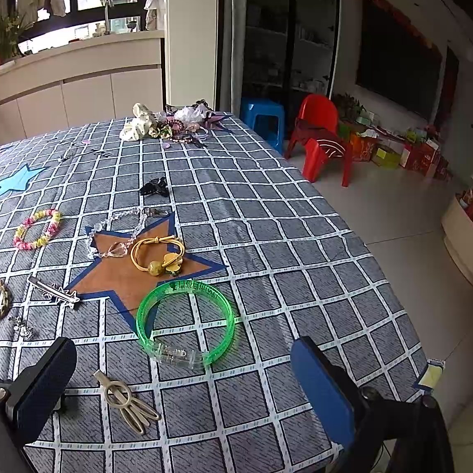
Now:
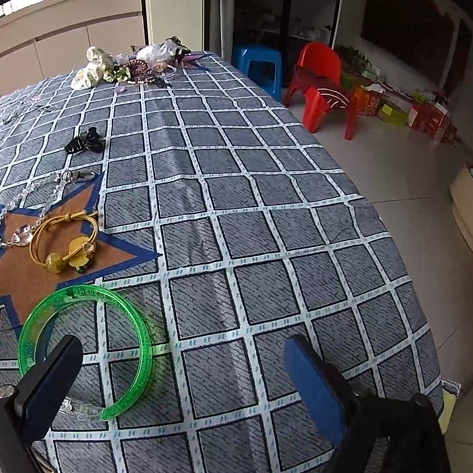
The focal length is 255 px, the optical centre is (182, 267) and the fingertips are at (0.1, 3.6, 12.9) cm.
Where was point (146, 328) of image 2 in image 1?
[230, 307]
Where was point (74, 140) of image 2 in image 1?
[146, 185]
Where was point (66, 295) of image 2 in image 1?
[168, 288]
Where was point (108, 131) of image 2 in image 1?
[168, 180]
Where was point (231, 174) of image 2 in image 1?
[263, 218]
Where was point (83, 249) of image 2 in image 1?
[175, 260]
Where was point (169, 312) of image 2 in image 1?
[238, 299]
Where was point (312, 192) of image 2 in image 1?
[317, 230]
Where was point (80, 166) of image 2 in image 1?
[153, 205]
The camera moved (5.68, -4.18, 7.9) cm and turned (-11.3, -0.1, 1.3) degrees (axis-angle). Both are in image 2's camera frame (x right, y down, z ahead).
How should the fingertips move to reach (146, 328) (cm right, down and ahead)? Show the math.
Same point in image 1: (230, 307)
Lens distortion: small
Corrected for the turn = (230, 307) rotated by (11.3, 0.1, -1.3) degrees = (230, 255)
Shift in x = 230 − 146 = 84 px
Pixels from centre = 230 − 182 = 48 px
Depth = (focal length × move right − pixels from centre × move ahead) / shift = (255 × 5.68 − 48 × 7.9) / 84 = (1448.4 − 379.2) / 84 = 1069.2 / 84 = 12.7 cm
Right of the camera = (x − centre x) × depth / focal length = (146 − 182) × 12.7 / 255 = -1.8 cm
Down from the camera = (y − centre y) × depth / focal length = (328 − 267) × 12.7 / 255 = 3.0 cm
From the fingertips = (right, down, depth) − fingertips = (-1.8, 3.0, 12.7) − (0.1, 3.6, 12.9) = (-1.9, -0.6, -0.2) cm
Between the fingers? yes
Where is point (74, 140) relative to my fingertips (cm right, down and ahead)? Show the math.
Same point in image 1: (146, 185)
Lens distortion: too large to triangulate
Depth ≈ 20.9 cm
Right of the camera ≈ -10.5 cm
Down from the camera ≈ -12.4 cm
From the fingertips = (right, down, depth) − fingertips = (-10.5, -12.4, 20.9) − (0.1, 3.6, 12.9) = (-10.6, -16.0, 8.0) cm
Between the fingers? no
